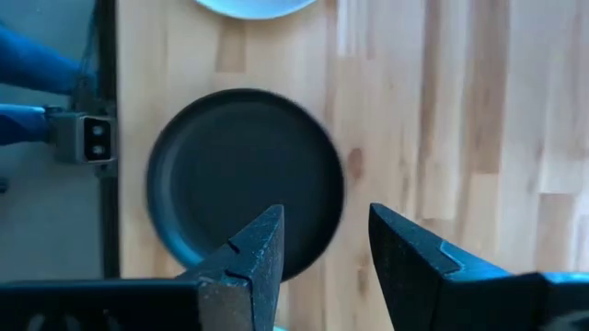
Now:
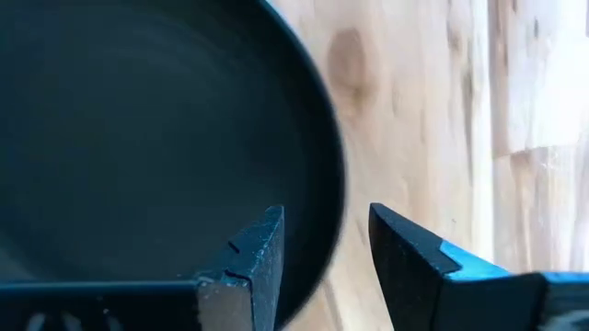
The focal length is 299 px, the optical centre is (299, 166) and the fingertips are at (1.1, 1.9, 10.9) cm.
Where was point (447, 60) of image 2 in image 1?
[396, 168]
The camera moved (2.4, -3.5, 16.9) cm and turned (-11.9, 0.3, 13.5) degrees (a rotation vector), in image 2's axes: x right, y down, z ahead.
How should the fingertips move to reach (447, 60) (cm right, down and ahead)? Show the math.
Match in image 1: (396, 168)
Lens distortion: small
Corrected for the turn = (396, 168) rotated by (11.9, -0.3, -13.5) degrees = (387, 82)
Parallax in x = 387 - 447 = -60 px
Pixels from centre = 387 - 299 = 88 px
Depth = (focal length * move right - pixels from centre * move ahead) / parallax = (299 * 2.4 - 88 * 16.9) / (-60) = (717.6 - 1487.2) / (-60) = -769.6 / (-60) = 12.8 cm
Right of the camera = (x - centre x) * depth / focal length = (447 - 299) * 12.8 / 299 = 6.3 cm
Down from the camera = (y - centre y) * depth / focal length = (60 - 166) * 12.8 / 299 = -4.5 cm
From the fingertips = (right, down, depth) - fingertips = (6.3, -4.5, 12.8) - (1.1, 1.9, 10.9) = (5.2, -6.4, 1.9) cm
Is that point where the fingertips would close? no
